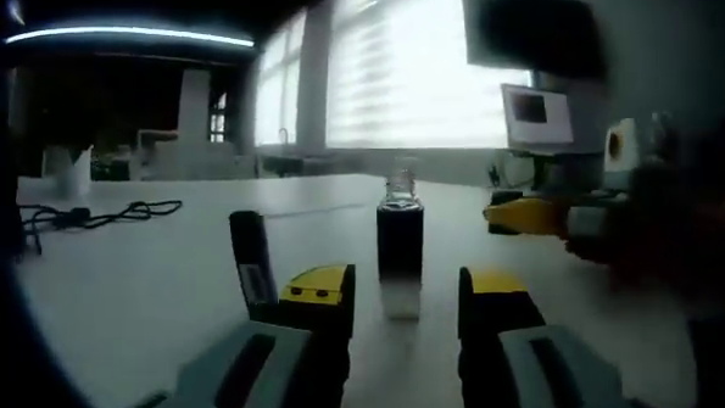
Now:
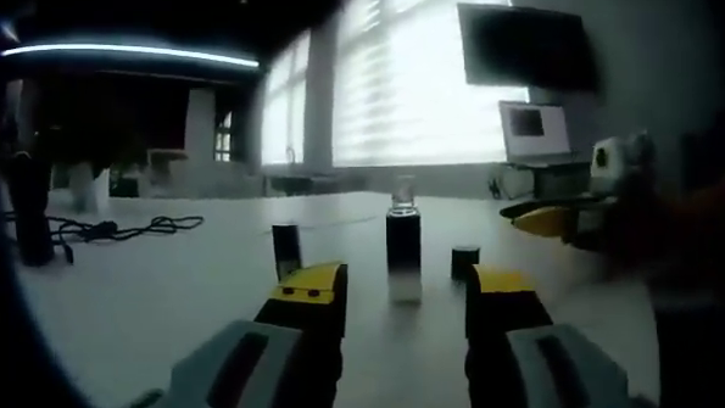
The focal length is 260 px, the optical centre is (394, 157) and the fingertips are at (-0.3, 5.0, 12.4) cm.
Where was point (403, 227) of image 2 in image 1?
[400, 222]
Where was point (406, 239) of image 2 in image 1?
[402, 234]
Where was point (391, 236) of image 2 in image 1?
[384, 231]
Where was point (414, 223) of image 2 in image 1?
[416, 218]
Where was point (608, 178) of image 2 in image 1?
[621, 170]
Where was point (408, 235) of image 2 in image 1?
[408, 232]
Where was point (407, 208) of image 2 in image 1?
[406, 200]
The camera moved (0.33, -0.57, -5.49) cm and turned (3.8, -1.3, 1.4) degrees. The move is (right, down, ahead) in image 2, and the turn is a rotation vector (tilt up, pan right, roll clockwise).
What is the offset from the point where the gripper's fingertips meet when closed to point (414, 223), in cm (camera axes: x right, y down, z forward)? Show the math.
Match in image 1: (416, 218)
Lens distortion: small
Corrected for the turn = (416, 218) rotated by (-3.8, 1.3, -1.4) degrees = (424, 236)
Disparity in y = 236 − 223 = 13 px
Pixels from centre = 236 − 157 = 79 px
Depth = (focal length × move down − pixels from centre × move ahead) / disparity = (260 × (-0.57) − 79 × (-5.49)) / 13 = (-148.2 − (-433.71)) / 13 = 285.51 / 13 = 22.0 cm
Right of the camera ≈ 1.8 cm
Down from the camera ≈ 5.7 cm
Offset = (right, down, depth) − fingertips = (1.8, 5.7, 22.0) − (-0.3, 5.0, 12.4) = (2.1, 0.7, 9.6) cm
If I closed now, would that point be between the fingertips? no
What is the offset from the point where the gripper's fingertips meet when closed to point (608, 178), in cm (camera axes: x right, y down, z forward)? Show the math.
Match in image 1: (621, 170)
Lens distortion: too large to triangulate
Estimated depth ≈ 21.8 cm
Right of the camera ≈ 24.2 cm
Down from the camera ≈ 2.3 cm
Offset = (right, down, depth) − fingertips = (24.2, 2.3, 21.8) − (-0.3, 5.0, 12.4) = (24.5, -2.7, 9.4) cm
If I closed now, would that point be between the fingertips? no
